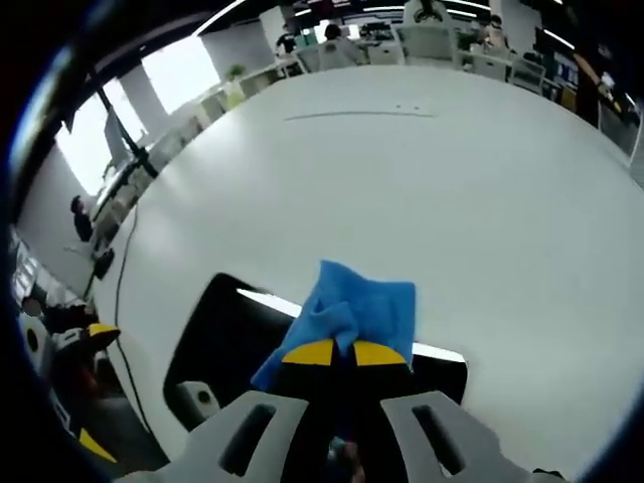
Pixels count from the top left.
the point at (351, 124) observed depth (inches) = 12.0
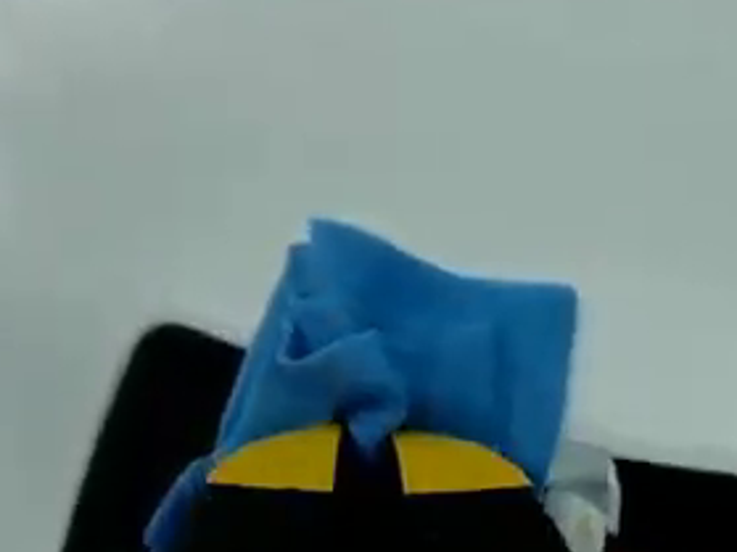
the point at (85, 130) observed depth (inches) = 8.2
